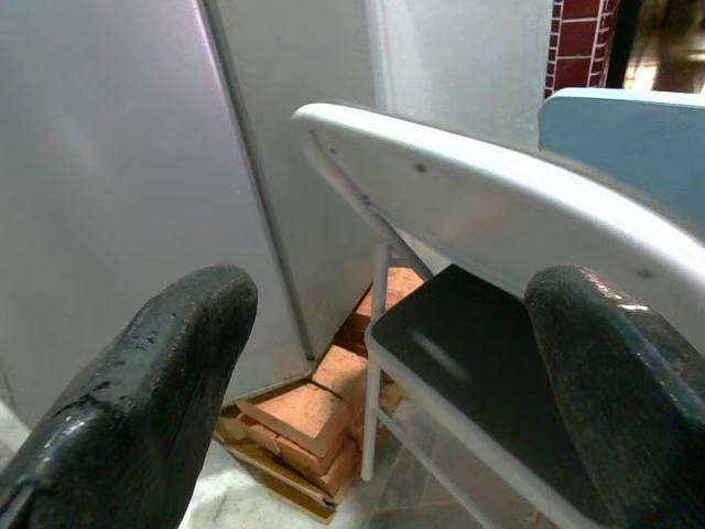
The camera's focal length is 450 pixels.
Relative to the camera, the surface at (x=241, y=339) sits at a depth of 0.095 m.
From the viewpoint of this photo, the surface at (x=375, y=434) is 0.806 m away.
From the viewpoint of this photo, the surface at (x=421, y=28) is 0.781 m away.
